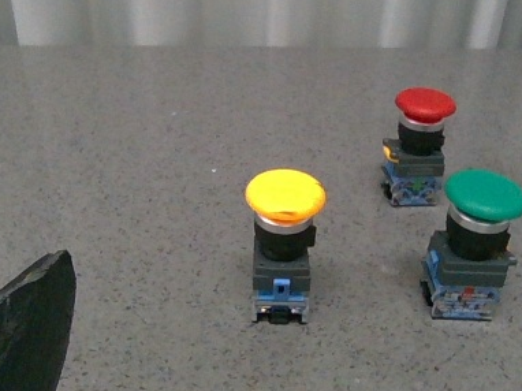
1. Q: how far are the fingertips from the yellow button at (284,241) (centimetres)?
Roughly 16.2 cm.
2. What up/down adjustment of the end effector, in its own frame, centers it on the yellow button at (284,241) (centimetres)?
Down by 10.0 cm.
